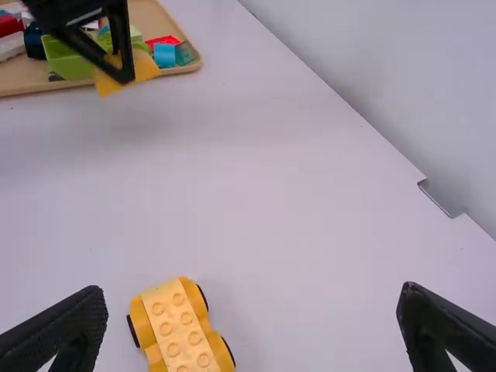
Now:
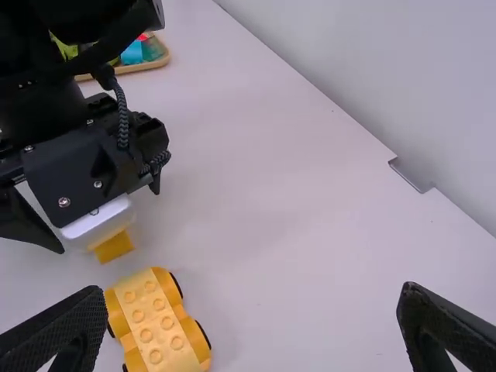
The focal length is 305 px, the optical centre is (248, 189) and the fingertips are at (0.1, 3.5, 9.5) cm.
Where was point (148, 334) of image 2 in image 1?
[176, 349]
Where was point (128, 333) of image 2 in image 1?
[153, 345]
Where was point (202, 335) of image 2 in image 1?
[228, 352]
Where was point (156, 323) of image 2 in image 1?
[184, 338]
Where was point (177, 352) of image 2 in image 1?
[204, 369]
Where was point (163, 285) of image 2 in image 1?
[190, 298]
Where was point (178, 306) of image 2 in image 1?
[204, 320]
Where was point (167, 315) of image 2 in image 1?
[194, 330]
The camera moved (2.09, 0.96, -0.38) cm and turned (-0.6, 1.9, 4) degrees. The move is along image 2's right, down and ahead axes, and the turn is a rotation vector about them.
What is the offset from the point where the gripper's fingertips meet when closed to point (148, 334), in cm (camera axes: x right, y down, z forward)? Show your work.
Match in image 1: (176, 349)
Lens distortion: small
With the camera's turn undone = (176, 349) rotated by (0.6, -1.9, -4) degrees = (177, 351)
Shift in x = 177 - 148 = 29 px
Pixels from centre = 177 - 248 = -71 px
Depth = (focal length * move right - pixels from centre * move ahead) / shift = (305 * 2.09 - (-71) * (-0.38)) / 29 = (637.45 - 26.98) / 29 = 610.47 / 29 = 21.1 cm
Right of the camera: about -7.0 cm
Down from the camera: about 10.1 cm
From the fingertips = (right, down, depth) - fingertips = (-7.0, 10.1, 21.1) - (0.1, 3.5, 9.5) = (-7.1, 6.6, 11.6) cm
Between the fingers? no
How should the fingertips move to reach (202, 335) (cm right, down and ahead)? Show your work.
Match in image 1: (228, 352)
Lens distortion: small
With the camera's turn undone = (228, 352) rotated by (0.6, -1.9, -4) degrees = (229, 350)
Shift in x = 229 - 202 = 27 px
Pixels from centre = 229 - 248 = -19 px
Depth = (focal length * move right - pixels from centre * move ahead) / shift = (305 * 2.09 - (-19) * (-0.38)) / 27 = (637.45 - 7.22) / 27 = 630.23 / 27 = 23.3 cm
Right of the camera = (x - centre x) * depth / focal length = (202 - 248) * 23.3 / 305 = -3.5 cm
Down from the camera = (y - centre y) * depth / focal length = (335 - 189) * 23.3 / 305 = 11.2 cm
From the fingertips = (right, down, depth) - fingertips = (-3.5, 11.2, 23.3) - (0.1, 3.5, 9.5) = (-3.6, 7.7, 13.8) cm
Between the fingers? no
